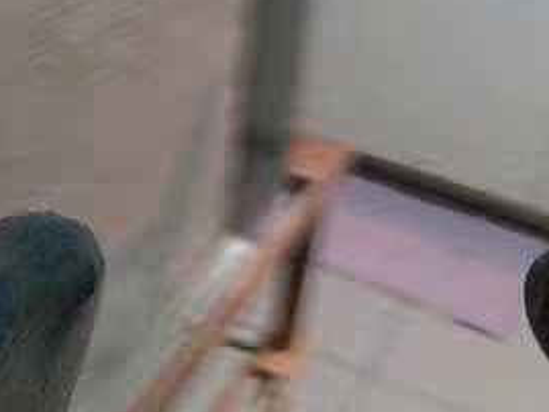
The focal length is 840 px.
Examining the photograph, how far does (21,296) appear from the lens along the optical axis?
0.08 m

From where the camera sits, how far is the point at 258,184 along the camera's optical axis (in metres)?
0.41

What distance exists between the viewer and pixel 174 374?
0.36 meters

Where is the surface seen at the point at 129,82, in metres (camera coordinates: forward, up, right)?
(0.242, 0.036, -0.042)

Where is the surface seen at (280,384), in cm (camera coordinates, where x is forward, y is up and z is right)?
(61.7, -13.2, 0.5)

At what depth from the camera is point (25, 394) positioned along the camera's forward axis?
0.255 ft

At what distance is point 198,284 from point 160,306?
0.04 m

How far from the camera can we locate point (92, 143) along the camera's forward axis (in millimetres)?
233

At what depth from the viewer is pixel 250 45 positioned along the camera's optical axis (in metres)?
0.33

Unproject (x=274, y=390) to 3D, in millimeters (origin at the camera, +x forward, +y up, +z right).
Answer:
(613, -136, 0)

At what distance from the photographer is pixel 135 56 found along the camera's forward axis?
239 millimetres

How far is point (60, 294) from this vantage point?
87 mm

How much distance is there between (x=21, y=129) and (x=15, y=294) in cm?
13.1

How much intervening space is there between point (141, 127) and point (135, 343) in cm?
9.4

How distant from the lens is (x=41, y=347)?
0.08 m
